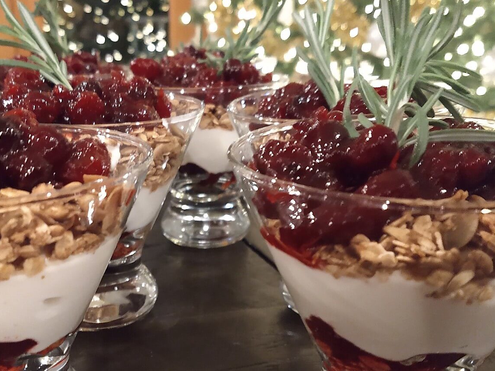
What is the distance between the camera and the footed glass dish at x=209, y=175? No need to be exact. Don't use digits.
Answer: thirty-six centimetres
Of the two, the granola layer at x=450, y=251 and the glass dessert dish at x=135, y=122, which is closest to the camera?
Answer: the granola layer
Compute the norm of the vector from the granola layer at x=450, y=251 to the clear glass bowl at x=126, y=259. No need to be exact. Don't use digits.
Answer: fifteen centimetres
